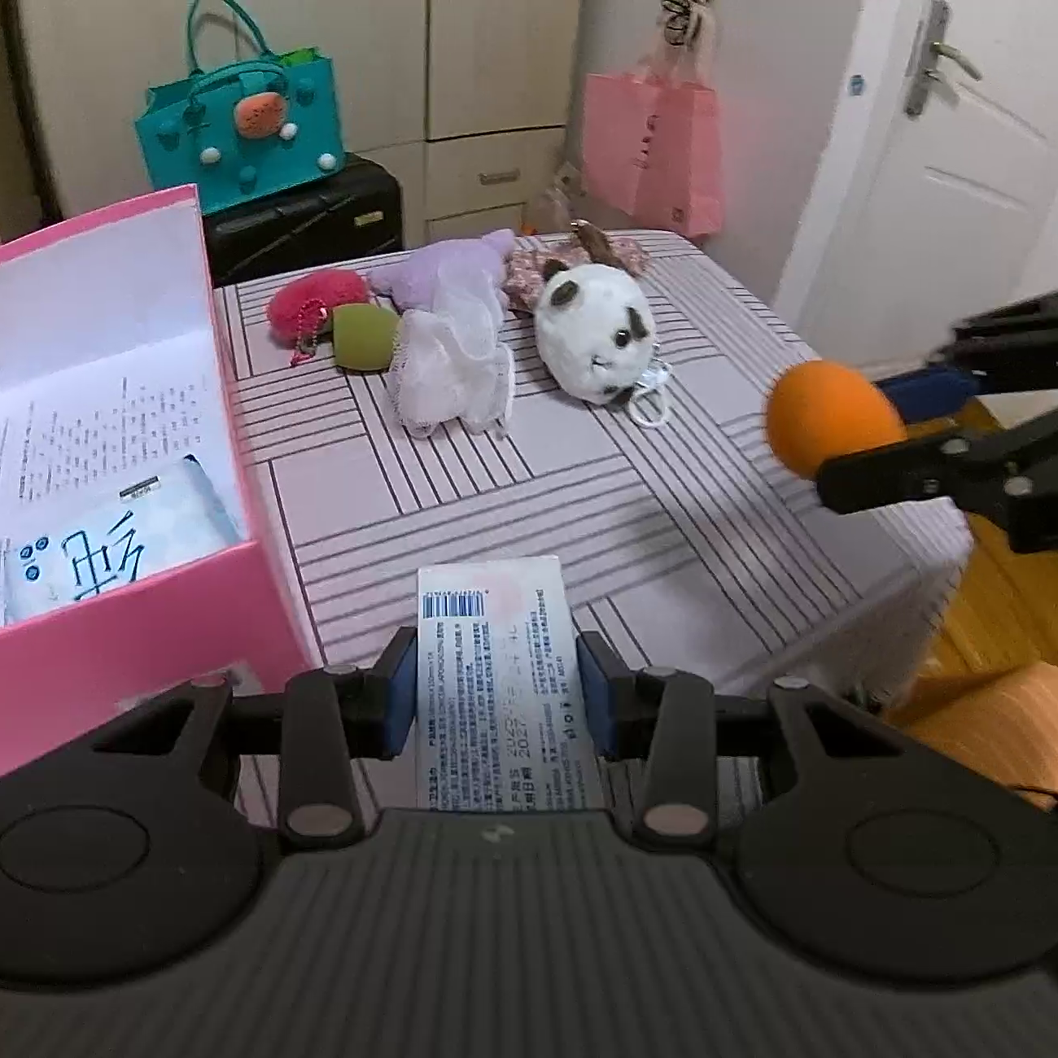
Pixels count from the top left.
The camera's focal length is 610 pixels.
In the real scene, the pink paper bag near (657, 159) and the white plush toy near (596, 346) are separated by 80.1 cm, point to point.
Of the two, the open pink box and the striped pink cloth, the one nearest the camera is the open pink box.
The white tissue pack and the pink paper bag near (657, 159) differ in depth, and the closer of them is the white tissue pack.
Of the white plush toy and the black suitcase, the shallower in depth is the white plush toy.
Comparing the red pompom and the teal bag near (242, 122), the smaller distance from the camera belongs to the red pompom.
